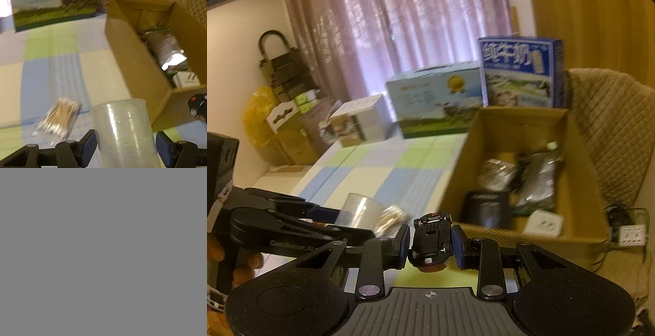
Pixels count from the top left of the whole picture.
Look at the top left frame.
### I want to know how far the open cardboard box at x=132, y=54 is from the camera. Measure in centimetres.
Around 34 centimetres.

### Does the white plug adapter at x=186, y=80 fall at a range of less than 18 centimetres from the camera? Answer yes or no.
no

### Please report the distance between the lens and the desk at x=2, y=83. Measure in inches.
14 inches.

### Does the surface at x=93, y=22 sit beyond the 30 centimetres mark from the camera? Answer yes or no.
yes

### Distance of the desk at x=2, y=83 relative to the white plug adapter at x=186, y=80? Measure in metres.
It's about 0.44 metres.

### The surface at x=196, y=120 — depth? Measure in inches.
14 inches or so.

